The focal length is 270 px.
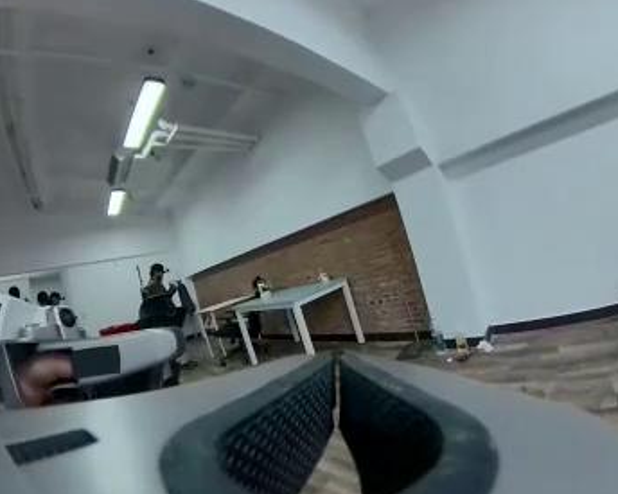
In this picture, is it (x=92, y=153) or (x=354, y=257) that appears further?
(x=92, y=153)

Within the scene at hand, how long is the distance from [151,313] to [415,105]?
98.92 inches

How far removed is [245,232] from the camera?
13.027 feet

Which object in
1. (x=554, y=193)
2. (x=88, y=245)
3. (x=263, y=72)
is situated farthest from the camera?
(x=88, y=245)

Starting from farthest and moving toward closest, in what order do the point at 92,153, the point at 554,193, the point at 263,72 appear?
the point at 92,153 → the point at 263,72 → the point at 554,193

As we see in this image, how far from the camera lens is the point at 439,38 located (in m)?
1.64

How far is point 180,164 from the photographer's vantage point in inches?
165.07

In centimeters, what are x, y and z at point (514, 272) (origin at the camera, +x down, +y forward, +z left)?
(22.1, 172.6, -154.9)

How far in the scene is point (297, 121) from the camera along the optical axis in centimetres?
291.0

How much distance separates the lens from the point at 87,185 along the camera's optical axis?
422.4cm

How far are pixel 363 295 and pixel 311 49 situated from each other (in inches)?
89.94

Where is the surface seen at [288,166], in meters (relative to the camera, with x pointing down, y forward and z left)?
(-0.952, 3.120, 0.255)

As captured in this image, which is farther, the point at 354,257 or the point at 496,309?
the point at 354,257

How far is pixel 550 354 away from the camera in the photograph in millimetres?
1293

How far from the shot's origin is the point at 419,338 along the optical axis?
2.37 meters

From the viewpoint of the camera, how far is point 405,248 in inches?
93.98

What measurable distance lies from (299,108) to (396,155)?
150.5cm

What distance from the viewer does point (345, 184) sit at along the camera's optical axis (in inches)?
102.19

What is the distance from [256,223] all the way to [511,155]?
3105 millimetres

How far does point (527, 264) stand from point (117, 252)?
266.04 inches

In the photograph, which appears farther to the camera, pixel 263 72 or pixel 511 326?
pixel 263 72

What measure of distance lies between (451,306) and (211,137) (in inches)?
126.32

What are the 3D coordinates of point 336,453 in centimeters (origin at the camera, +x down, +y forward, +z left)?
(111.2, 128.0, -12.5)
